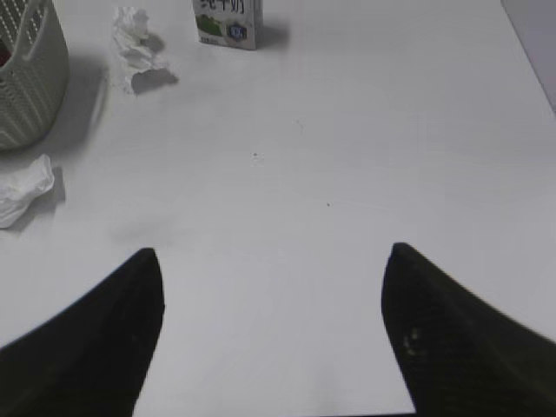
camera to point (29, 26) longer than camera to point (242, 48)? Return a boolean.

false

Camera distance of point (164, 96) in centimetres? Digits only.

41.7

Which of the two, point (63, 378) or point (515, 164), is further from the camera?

point (515, 164)

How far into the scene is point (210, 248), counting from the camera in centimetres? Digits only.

33.3

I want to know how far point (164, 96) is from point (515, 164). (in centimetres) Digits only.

32.4

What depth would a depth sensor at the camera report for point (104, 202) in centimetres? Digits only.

35.7

